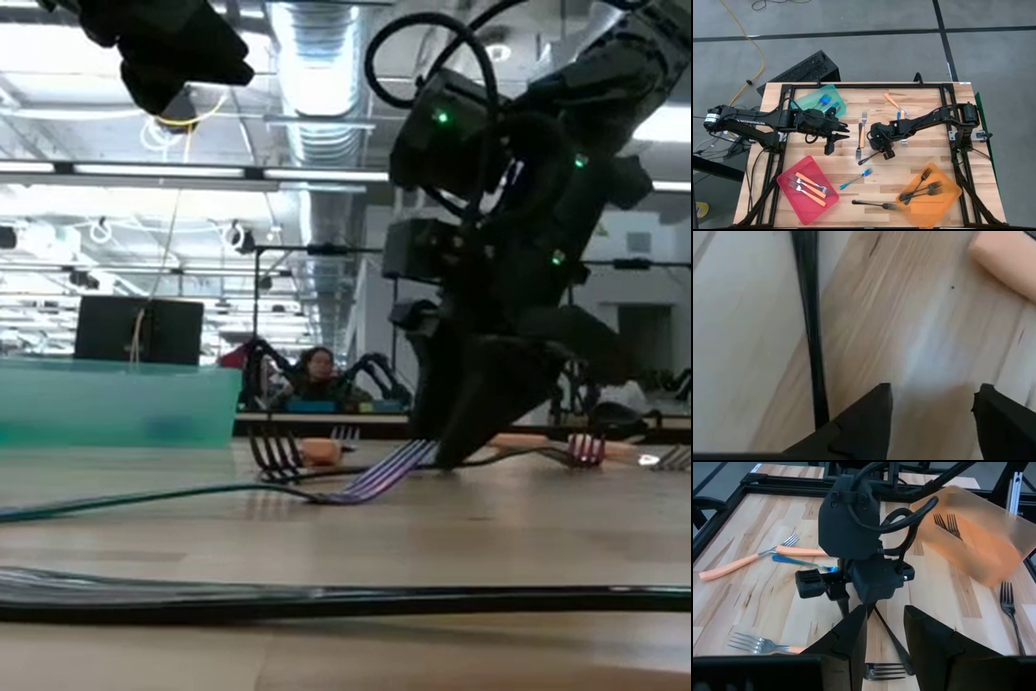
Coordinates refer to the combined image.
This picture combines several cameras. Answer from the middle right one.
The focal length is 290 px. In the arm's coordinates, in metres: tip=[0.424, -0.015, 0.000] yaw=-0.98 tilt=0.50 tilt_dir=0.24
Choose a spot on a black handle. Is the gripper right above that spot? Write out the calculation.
Black handle: at (809, 292)
Spot straight below the gripper: (932, 396)
Gap right in the picture: about -0.045 m
Gap up in the picture: about 0.036 m
Picture right, in the arm's axes = (cos(yaw), sin(yaw)) = (cos(-0.98), sin(-0.98)) = (0.557, -0.830)
Picture up, in the arm's axes = (-sin(yaw), cos(yaw)) = (0.830, 0.557)
Move = gap right * picture right + gap up * picture up = -0.045 * (0.557, -0.830) + 0.036 * (0.830, 0.557) = (0.005, 0.057) m
Target = tip + move = (0.424, -0.015) + (0.005, 0.057) = (0.429, 0.042) m
Length of the move = sqrt(0.005^2 + 0.057^2) = 0.057 m
Lined up (within 0.02 m)? 0.057 >= 0.02, so no
